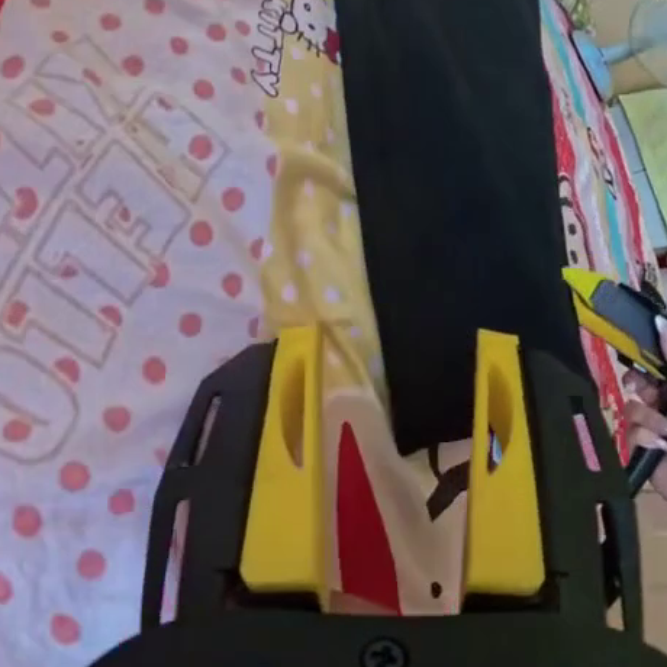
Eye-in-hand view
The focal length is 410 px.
How far are the spot at pixel x=576, y=663 and the spot at pixel x=70, y=451 from each other?
[a] 0.07 meters [b] 0.12 meters
Answer: b
Based on this photo, what's the distance between the spot at pixel x=202, y=535 and the spot at pixel x=308, y=48?
[a] 0.12 meters [b] 0.21 meters
Answer: b
Given the spot at pixel x=576, y=663 and the spot at pixel x=70, y=451, return the one closer to the camera.
[a] the spot at pixel x=576, y=663 [b] the spot at pixel x=70, y=451
Answer: a
